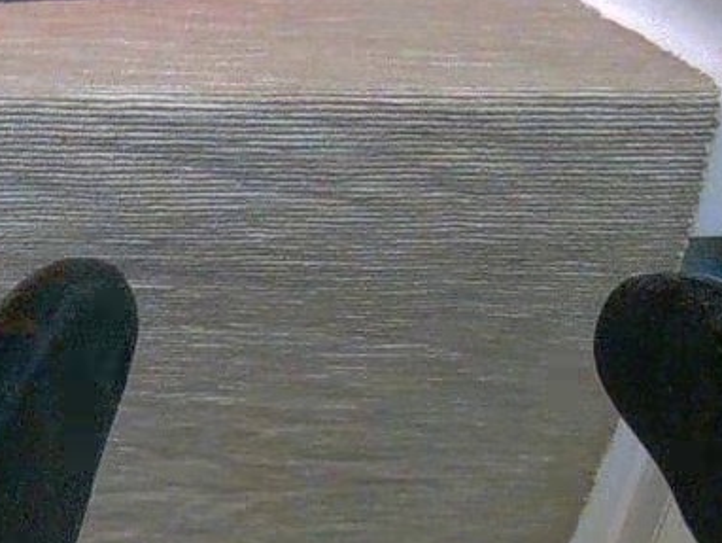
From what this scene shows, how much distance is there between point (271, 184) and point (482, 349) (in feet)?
0.22

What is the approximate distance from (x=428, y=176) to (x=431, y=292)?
29mm

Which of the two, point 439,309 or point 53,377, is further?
point 439,309

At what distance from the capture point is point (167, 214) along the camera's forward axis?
0.530ft

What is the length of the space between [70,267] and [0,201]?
0.08 m

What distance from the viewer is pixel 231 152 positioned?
0.512 feet

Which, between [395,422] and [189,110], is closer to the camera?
[189,110]

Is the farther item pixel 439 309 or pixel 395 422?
pixel 395 422

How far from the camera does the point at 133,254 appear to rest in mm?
166

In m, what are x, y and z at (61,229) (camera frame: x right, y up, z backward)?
(-0.065, 0.009, -0.162)

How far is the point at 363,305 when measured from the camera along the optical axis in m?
0.18

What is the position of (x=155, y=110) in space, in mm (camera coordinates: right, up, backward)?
(-42, 32, -151)

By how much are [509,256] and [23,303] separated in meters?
0.11

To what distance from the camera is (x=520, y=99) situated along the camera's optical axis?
15.5 centimetres

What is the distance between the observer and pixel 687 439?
0.09 m

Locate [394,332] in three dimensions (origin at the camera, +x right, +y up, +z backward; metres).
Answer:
(0.007, -0.014, -0.184)

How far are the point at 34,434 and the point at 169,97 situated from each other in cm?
9.7

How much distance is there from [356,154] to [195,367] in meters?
0.07

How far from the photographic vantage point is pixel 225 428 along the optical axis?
0.20 m

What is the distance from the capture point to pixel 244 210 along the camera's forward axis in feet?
0.53

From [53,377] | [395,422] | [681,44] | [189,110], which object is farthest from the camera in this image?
[395,422]

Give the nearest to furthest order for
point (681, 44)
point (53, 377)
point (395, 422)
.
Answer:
point (53, 377)
point (681, 44)
point (395, 422)

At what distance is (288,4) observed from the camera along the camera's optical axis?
22.3 cm
